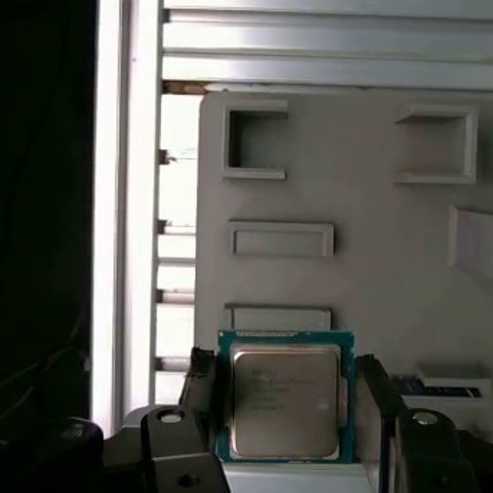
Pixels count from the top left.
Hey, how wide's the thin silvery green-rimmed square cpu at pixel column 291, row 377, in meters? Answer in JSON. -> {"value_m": 0.032}
